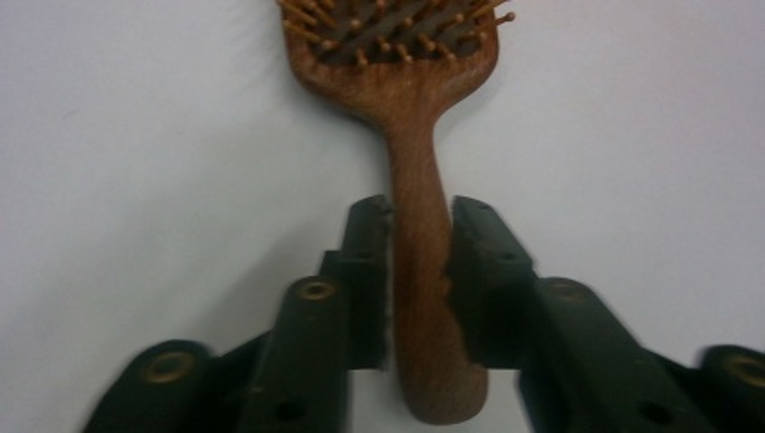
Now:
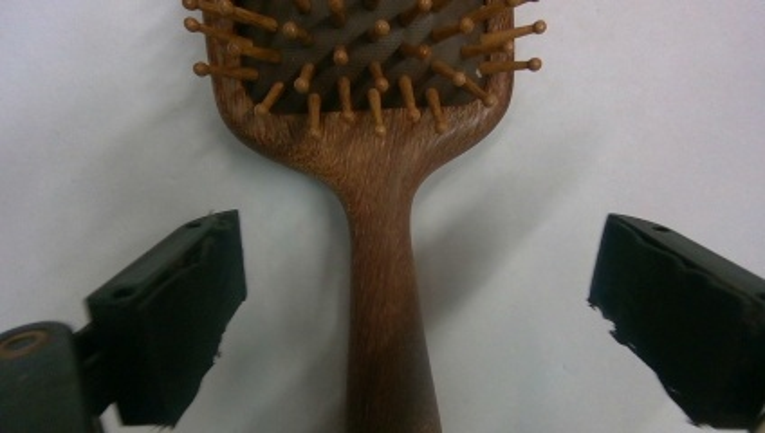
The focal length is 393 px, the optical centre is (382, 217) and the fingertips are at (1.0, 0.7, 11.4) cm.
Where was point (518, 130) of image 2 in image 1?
[509, 89]
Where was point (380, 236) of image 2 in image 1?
[411, 147]
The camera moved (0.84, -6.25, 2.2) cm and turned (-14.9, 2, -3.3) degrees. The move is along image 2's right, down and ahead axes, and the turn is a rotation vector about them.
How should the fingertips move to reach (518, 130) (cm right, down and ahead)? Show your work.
Same point in image 1: (509, 89)
Lens distortion: small
Corrected for the turn = (509, 89) rotated by (14.9, -2, 3.3) degrees = (520, -27)
Parallax in y = -27 - 130 = -157 px
Pixels from centre = -27 - 217 = -244 px
Depth = (focal length × move down - pixels from centre × move ahead) / parallax = (393 × (-6.25) - (-244) × 2.2) / (-157) = (-2456.25 - (-536.8)) / (-157) = -1919.45 / (-157) = 12.2 cm
Right of the camera = (x - centre x) × depth / focal length = (518 - 382) × 12.2 / 393 = 4.2 cm
Down from the camera = (y - centre y) × depth / focal length = (130 - 217) × 12.2 / 393 = -2.7 cm
Offset = (right, down, depth) - fingertips = (4.2, -2.7, 12.2) - (1.0, 0.7, 11.4) = (3.2, -3.4, 0.8) cm
If I closed now, would that point be between the fingertips? no
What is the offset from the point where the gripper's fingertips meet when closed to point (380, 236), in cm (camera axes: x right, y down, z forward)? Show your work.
Same point in image 1: (411, 147)
Lens distortion: small
Corrected for the turn = (411, 147) rotated by (14.9, -2, 3.3) degrees = (406, 36)
Parallax in y = 36 - 236 = -200 px
Pixels from centre = 36 - 217 = -181 px
Depth = (focal length × move down - pixels from centre × move ahead) / parallax = (393 × (-6.25) - (-181) × 2.2) / (-200) = (-2456.25 - (-398.2)) / (-200) = -2058.05 / (-200) = 10.3 cm
Right of the camera = (x - centre x) × depth / focal length = (380 - 382) × 10.3 / 393 = -0.1 cm
Down from the camera = (y - centre y) × depth / focal length = (236 - 217) × 10.3 / 393 = 0.5 cm
Offset = (right, down, depth) - fingertips = (-0.1, 0.5, 10.3) - (1.0, 0.7, 11.4) = (-1.1, -0.2, -1.1) cm
If I closed now, would that point be between the fingertips? yes
